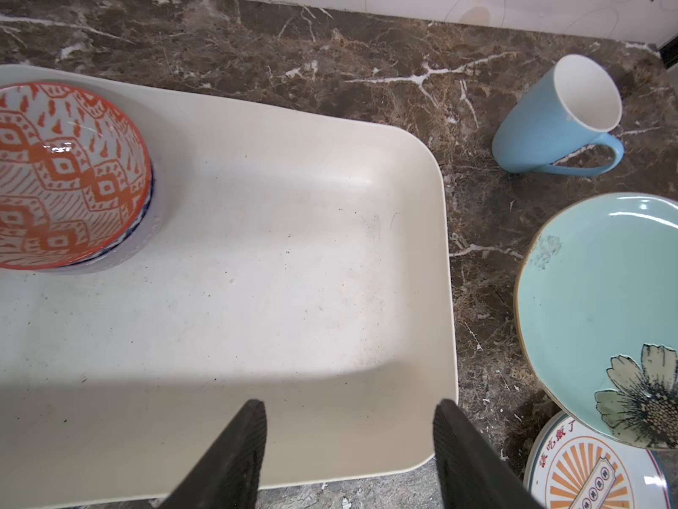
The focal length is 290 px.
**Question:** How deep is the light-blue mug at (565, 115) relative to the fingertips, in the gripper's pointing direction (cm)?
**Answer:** Looks like 23.7 cm.

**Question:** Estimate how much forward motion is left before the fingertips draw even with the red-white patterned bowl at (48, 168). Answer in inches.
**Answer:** I'd say 6.2 in.

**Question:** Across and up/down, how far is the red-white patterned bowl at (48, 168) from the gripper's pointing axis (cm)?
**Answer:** Shift 22.2 cm left and 4.6 cm up.

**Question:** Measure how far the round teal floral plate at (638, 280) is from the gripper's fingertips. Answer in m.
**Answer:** Estimated at 0.306 m.

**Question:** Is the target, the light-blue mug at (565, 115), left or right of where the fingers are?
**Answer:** Right, judging by the image.

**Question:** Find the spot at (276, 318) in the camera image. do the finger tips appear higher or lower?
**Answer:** The finger tips are lower in the camera image.

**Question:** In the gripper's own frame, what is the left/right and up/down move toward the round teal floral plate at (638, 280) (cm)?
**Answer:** Move 26.2 cm right and 4.6 cm down.

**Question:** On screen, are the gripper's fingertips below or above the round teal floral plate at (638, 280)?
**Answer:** The gripper's fingertips appear below the round teal floral plate at (638, 280) in the image.

